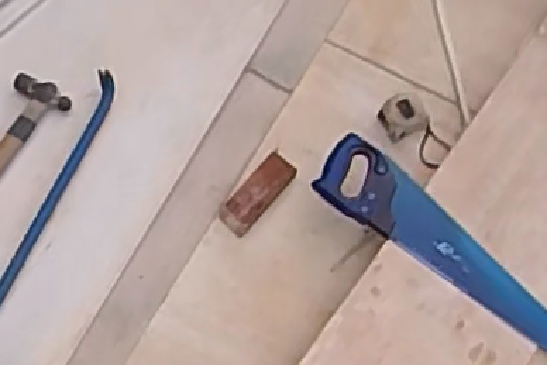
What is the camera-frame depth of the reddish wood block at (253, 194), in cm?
145.9
